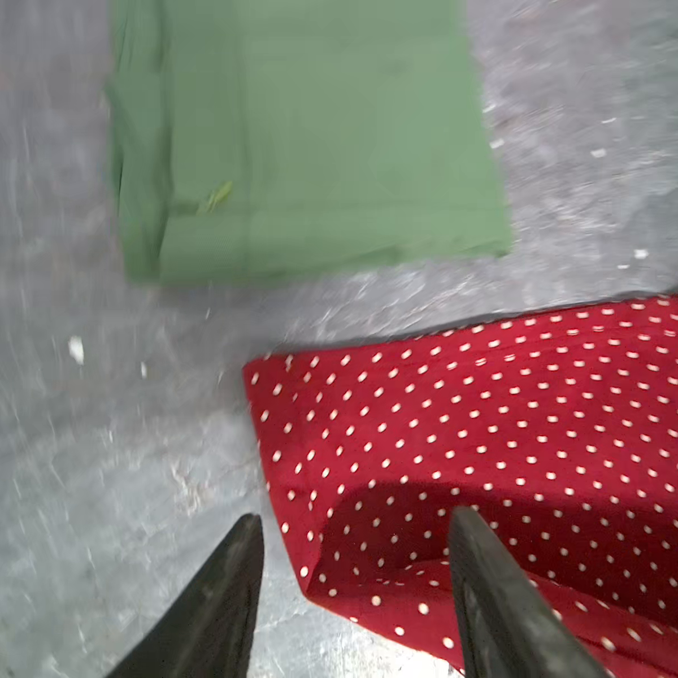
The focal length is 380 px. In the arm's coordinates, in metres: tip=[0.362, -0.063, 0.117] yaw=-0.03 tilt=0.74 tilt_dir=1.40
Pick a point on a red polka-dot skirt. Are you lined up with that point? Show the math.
Red polka-dot skirt: pixel (665, 441)
Going straight down, the gripper lands at: (335, 485)
Offset right in the picture ≈ 0.181 m
Offset up in the picture ≈ 0.017 m
Picture right, in the arm's axes = (cos(yaw), sin(yaw)) = (cos(-0.03), sin(-0.03)) = (1.000, -0.030)
Picture up, in the arm's axes = (-sin(yaw), cos(yaw)) = (0.030, 1.000)
Move = offset right × picture right + offset up × picture up = 0.181 × (1.000, -0.030) + 0.017 × (0.030, 1.000) = (0.182, 0.012) m
Target = tip + move = (0.362, -0.063) + (0.182, 0.012) = (0.544, -0.051) m
Length of the move = √(0.182² + 0.012²) = 0.182 m
Lined up (within 0.02 m)? 0.182 ≥ 0.02, so no
